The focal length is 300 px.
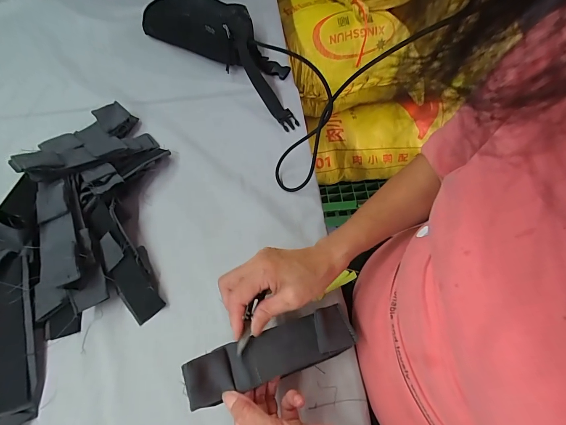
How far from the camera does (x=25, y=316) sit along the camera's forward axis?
367 millimetres

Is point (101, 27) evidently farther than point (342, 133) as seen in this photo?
No

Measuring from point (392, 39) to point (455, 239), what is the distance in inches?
29.62

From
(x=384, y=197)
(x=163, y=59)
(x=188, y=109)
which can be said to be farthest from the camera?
(x=163, y=59)

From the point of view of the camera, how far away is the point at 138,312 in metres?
0.390

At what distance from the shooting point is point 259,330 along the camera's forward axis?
0.313m

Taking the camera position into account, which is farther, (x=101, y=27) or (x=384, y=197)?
(x=101, y=27)

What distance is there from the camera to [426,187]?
1.246ft

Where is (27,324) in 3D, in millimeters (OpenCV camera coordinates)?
(-325, 142, 365)

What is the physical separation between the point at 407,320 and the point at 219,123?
44.0 centimetres

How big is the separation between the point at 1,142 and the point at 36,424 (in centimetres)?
50.8

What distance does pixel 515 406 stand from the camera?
202mm

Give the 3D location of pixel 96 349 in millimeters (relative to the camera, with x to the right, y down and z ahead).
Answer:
(-238, 174, 374)

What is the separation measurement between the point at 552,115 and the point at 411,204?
179mm

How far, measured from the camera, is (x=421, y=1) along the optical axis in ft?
2.927

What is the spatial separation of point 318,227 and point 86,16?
76.2 centimetres

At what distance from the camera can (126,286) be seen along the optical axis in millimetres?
391

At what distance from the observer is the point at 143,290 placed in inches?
15.32

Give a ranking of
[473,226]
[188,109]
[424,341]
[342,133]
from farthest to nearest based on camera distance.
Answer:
[342,133] → [188,109] → [424,341] → [473,226]

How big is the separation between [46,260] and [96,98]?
0.371 metres

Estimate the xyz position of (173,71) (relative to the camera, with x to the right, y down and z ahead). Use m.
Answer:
(-0.226, -0.290, 0.599)

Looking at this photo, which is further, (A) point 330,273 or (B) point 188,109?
(B) point 188,109

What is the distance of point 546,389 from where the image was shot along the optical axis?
0.625 ft
